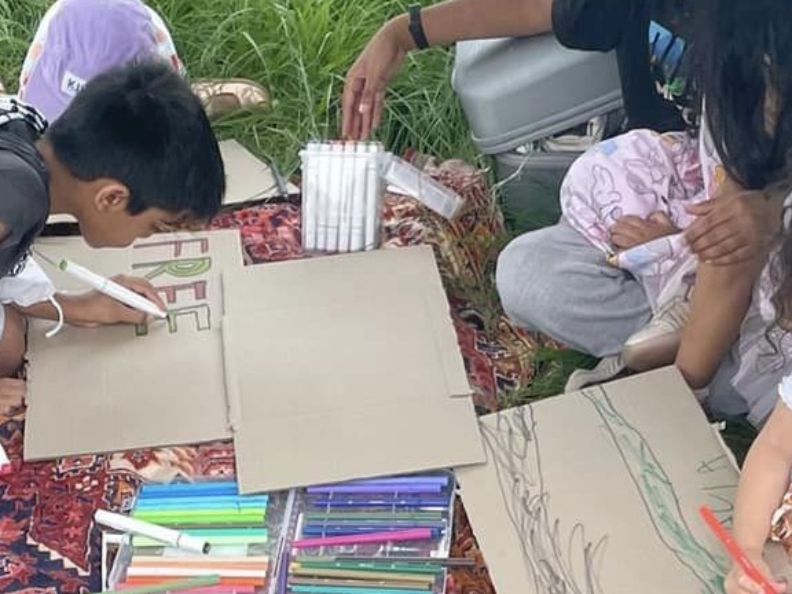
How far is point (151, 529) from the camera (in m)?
2.621
